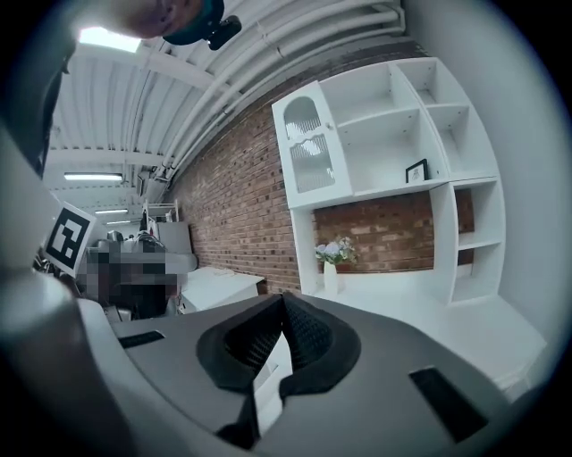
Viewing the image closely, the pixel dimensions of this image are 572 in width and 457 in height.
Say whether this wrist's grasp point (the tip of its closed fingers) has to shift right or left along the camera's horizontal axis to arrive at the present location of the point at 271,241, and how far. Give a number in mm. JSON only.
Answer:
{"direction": "left", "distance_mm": 113}

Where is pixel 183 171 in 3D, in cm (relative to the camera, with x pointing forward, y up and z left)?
(210.6, 101.3, 192.9)

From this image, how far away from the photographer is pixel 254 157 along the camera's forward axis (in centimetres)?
114.5

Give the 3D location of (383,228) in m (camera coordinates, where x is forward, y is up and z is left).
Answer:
(0.679, -0.022, -0.567)

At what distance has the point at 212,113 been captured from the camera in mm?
1098

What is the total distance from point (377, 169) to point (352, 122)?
0.965 ft

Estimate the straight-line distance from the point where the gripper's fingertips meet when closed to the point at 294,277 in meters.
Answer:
0.99

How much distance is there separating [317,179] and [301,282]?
50.3cm

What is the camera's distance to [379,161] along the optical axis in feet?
1.97

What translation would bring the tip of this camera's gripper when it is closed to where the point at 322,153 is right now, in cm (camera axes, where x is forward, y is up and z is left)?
(42.8, 36.7, -16.6)

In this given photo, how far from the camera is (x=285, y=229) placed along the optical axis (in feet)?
3.41

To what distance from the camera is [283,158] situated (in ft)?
2.08

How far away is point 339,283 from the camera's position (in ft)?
2.48

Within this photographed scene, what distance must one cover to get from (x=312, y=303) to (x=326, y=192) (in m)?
0.51

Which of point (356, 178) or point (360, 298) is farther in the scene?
point (356, 178)

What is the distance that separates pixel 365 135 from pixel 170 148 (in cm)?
227.3

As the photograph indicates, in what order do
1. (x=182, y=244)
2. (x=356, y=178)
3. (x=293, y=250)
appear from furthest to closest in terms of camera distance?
(x=182, y=244) → (x=293, y=250) → (x=356, y=178)

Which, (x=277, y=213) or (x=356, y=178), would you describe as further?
(x=277, y=213)

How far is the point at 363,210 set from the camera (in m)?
0.73

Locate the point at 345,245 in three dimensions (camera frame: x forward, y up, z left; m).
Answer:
(0.648, -0.106, -0.304)

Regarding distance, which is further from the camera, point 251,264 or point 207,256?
point 207,256

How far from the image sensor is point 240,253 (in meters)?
1.34

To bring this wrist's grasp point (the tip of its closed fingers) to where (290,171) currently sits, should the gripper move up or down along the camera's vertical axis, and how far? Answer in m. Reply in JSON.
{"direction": "up", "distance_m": 0.310}

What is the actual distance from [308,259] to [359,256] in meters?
0.33

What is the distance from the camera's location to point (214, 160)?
4.917 ft

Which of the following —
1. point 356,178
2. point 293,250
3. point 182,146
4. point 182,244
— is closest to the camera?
point 356,178

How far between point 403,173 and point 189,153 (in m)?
2.41
